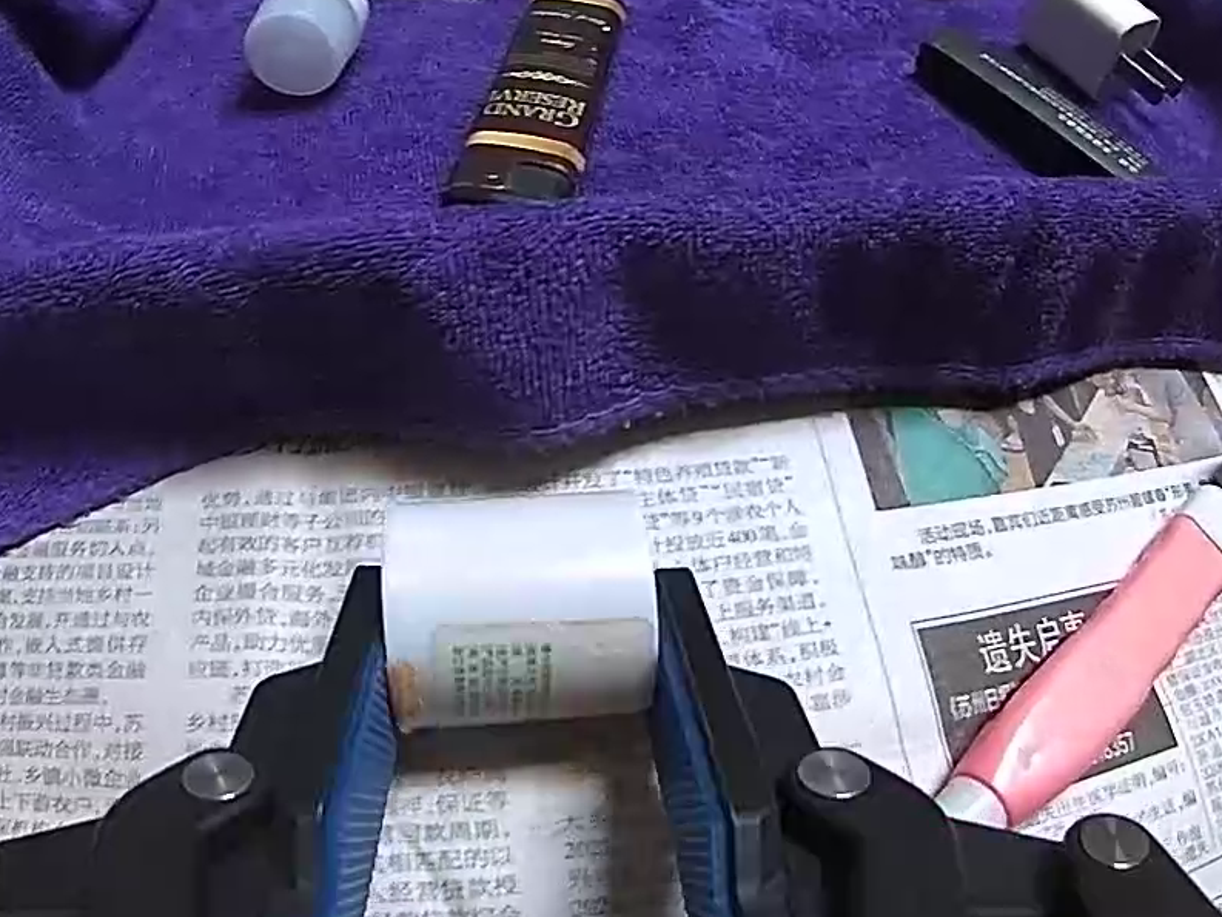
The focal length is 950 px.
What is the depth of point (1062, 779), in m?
0.106
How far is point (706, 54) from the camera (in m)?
0.208
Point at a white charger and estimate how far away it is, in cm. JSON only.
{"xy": [1091, 28], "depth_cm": 20.1}
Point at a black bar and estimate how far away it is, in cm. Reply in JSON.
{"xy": [1030, 105], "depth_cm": 18.9}
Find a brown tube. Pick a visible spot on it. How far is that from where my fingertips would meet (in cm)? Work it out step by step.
Where the fingertips would meet: at (519, 606), depth ≈ 13.1 cm
Brown tube: at (544, 97), depth ≈ 17.9 cm
Ahead = object depth - fingertip depth = 17.9 - 13.1 = 4.8 cm
Right of the fingertips ≈ 0.5 cm
Down from the fingertips ≈ -8.5 cm
Distance = √(ahead² + right² + down²) = √(4.8² + 0.5² + (-8.5)²) = 9.8 cm
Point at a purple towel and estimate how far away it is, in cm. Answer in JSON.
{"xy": [691, 244], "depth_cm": 12.8}
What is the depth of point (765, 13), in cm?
22.2
